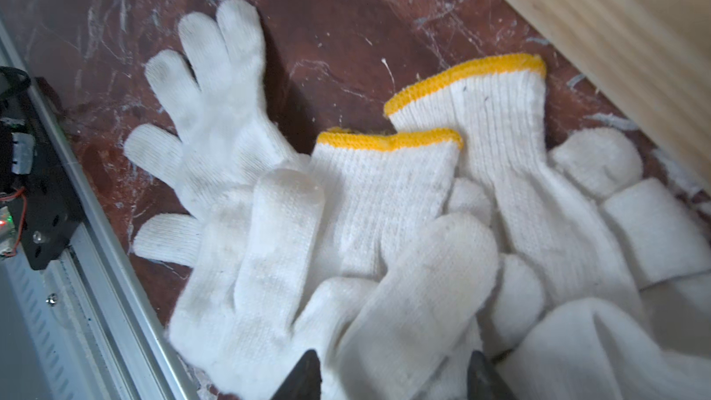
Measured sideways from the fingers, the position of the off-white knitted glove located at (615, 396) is 5.8 centimeters right.
